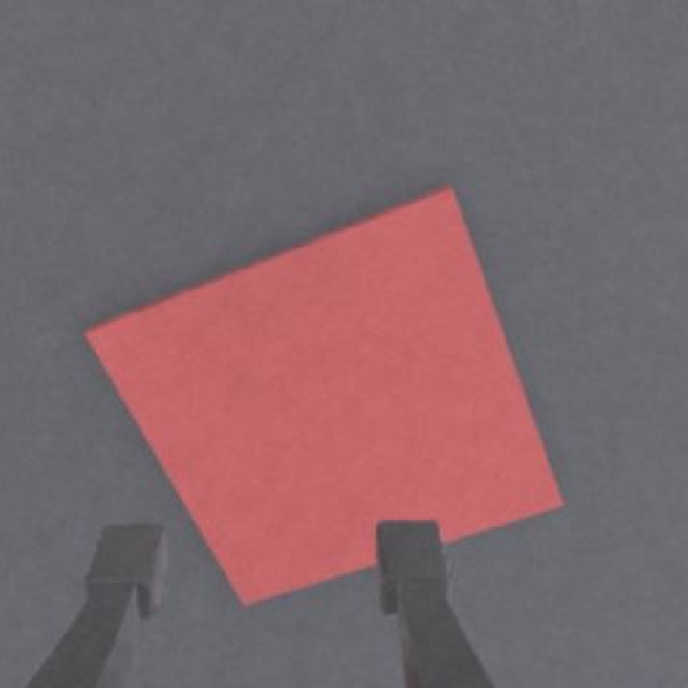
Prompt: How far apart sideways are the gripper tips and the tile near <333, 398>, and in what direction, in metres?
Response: Right by 0.011 m.

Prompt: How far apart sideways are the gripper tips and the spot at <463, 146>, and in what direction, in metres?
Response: Right by 0.033 m.

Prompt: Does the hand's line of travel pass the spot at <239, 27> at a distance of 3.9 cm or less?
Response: No.

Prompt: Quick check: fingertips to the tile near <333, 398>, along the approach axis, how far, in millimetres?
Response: 36 mm.

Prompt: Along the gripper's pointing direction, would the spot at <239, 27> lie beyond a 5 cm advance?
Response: No.

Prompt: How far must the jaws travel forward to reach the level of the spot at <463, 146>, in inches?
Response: 1.5 in.

